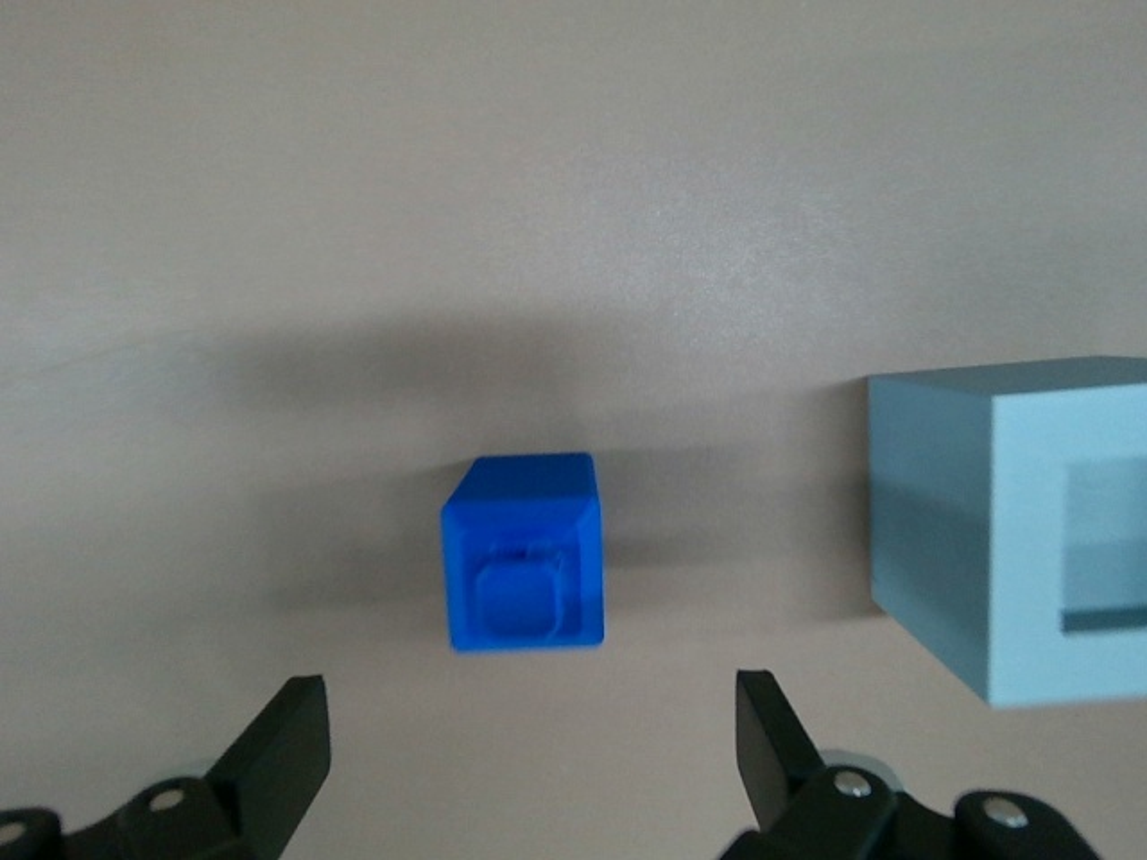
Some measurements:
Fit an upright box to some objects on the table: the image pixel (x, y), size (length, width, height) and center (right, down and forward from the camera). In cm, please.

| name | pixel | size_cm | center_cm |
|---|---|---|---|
| blue cube | [522, 534] | [4.3, 4.2, 7.8] | [-1.4, 3.3, 22.2] |

